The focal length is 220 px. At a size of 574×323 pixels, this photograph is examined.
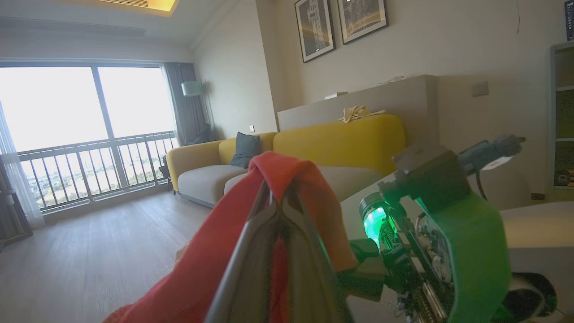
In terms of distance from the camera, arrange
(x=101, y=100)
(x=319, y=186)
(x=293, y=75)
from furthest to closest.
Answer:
(x=101, y=100) → (x=293, y=75) → (x=319, y=186)

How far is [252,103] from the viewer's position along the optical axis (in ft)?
9.138

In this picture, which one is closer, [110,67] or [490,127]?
[490,127]

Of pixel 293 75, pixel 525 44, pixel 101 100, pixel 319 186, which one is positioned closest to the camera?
pixel 319 186

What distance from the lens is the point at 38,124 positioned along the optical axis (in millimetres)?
2556

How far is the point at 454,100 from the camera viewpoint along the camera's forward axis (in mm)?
1478

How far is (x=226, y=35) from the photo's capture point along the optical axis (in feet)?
9.669

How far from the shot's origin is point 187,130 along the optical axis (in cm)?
366.5

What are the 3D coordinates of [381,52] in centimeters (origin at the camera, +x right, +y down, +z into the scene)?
(79.3, -84.3, 179.9)

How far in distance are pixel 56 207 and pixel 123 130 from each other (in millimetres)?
1255

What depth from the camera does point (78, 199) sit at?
2.774m

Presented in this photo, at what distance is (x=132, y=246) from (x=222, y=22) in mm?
2821

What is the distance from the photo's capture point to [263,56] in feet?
8.183

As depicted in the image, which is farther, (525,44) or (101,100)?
(101,100)

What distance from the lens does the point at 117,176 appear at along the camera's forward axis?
3.114m

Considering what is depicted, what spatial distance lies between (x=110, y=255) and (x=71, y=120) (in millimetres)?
2324

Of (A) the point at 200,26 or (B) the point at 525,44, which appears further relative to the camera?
(A) the point at 200,26

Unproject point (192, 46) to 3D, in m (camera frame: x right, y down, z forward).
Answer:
(-1.555, -1.819, 3.680)

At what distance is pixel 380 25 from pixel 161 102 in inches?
130.37

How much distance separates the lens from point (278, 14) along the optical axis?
255.6 cm

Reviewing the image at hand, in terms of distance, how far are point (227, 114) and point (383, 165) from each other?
8.208 feet

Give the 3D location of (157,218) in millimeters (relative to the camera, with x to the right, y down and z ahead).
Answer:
(-1271, 628, 2178)

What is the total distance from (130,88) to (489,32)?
13.431 feet
